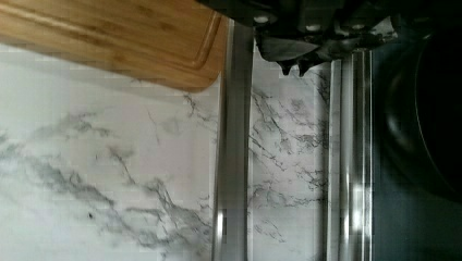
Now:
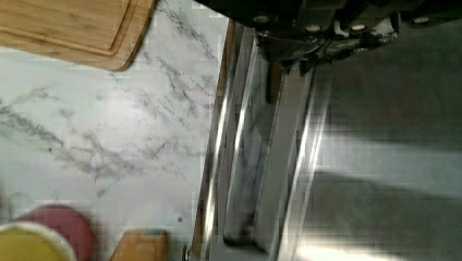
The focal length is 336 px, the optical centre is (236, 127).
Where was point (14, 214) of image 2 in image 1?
out of view
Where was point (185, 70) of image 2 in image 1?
[273, 92]
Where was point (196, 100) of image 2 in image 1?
[288, 130]
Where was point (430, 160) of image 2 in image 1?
out of view
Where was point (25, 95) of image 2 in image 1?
[52, 125]
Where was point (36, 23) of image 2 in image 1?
[87, 13]
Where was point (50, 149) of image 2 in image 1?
[91, 215]
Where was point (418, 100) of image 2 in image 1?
out of view
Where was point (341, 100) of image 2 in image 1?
out of view
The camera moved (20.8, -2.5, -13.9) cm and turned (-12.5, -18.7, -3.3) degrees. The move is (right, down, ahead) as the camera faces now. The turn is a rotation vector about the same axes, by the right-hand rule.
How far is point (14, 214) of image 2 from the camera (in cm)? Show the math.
Same point in image 1: out of view, so can't triangulate
Estimated depth ≈ 42.3 cm
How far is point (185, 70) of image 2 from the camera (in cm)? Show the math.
Same point in image 1: (273, 92)
Lens distortion: small
Without the rotation = (273, 92) rotated by (12.5, 18.7, 3.3) degrees = (403, 13)
Disparity in x = 403 − 185 = 218 px
Pixels from centre = 403 − 236 = 167 px
Depth = (focal length × move right − pixels from centre × move ahead) / disparity = (336 × 20.8 − 167 × (-13.9)) / 218 = (6988.8 − (-2321.3)) / 218 = 9310.1 / 218 = 42.7 cm
